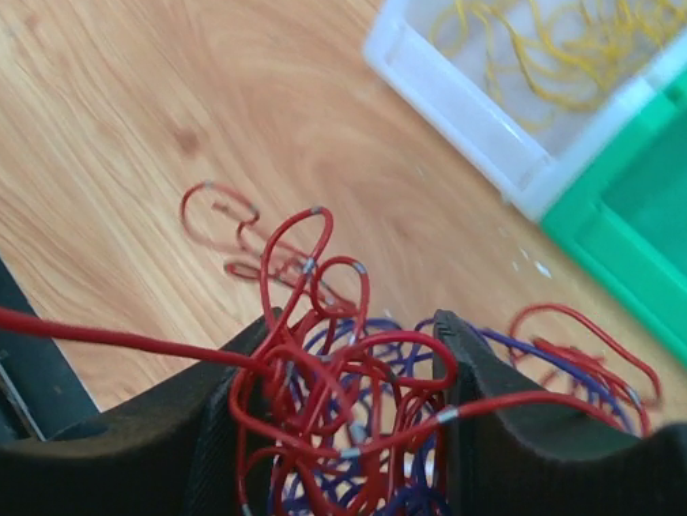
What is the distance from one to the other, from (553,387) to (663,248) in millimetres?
87

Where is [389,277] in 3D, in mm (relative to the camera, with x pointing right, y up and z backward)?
(24, -9, -290)

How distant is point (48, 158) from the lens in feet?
1.091

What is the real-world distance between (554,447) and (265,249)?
24.6 cm

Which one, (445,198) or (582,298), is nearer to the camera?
(582,298)

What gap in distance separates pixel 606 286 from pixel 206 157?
21.2 centimetres

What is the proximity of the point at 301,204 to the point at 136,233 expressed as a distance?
0.088 metres

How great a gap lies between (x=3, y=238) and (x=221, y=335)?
0.438ft

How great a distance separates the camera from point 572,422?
0.250 feet

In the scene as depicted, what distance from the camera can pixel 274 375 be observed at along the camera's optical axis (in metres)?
0.128

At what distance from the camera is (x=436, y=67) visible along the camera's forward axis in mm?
265

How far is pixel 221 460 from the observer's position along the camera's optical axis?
0.301ft

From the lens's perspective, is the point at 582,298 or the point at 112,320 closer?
the point at 582,298

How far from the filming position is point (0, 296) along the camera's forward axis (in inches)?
13.21

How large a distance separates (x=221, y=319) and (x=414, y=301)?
97mm

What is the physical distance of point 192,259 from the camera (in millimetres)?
307

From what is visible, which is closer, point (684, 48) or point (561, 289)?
point (684, 48)

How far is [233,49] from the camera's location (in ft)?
1.093

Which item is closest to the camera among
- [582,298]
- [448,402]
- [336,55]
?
[448,402]

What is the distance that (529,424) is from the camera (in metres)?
0.077

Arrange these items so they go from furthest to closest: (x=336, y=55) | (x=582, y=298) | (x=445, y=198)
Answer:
(x=336, y=55) > (x=445, y=198) > (x=582, y=298)

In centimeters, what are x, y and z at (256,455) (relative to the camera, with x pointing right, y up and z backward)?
(-1.6, -3.8, -11.4)

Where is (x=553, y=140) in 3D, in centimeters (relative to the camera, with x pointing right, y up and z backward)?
(10.7, 6.0, -29.0)
